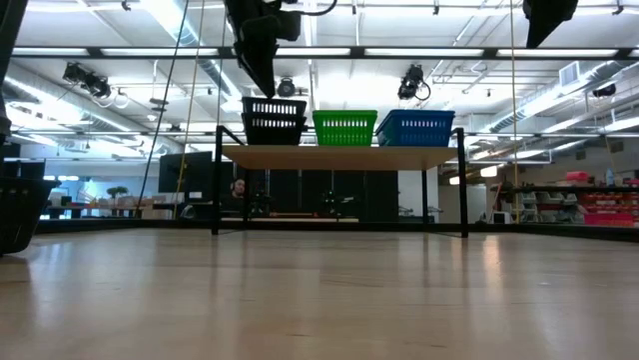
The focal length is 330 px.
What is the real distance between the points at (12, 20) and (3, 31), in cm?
2.2
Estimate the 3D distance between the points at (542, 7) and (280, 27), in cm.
31.6
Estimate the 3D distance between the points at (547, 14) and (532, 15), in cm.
7.3
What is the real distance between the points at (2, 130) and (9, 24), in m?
0.132
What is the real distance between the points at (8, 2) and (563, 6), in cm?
67.8
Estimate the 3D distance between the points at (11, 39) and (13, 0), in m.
0.047
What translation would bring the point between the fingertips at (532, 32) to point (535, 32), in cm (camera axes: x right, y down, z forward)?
1.8, -1.0, 2.2
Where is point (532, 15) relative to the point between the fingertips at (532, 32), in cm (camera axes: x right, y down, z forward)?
-1.6, -0.7, -2.5
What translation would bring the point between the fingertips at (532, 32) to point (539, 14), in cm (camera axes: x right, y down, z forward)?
-1.1, -0.7, -2.8
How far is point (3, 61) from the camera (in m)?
0.410
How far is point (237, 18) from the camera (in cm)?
50.8
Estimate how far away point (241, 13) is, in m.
0.504
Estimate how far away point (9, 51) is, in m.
0.417
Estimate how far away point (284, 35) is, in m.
0.559
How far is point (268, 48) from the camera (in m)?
0.502
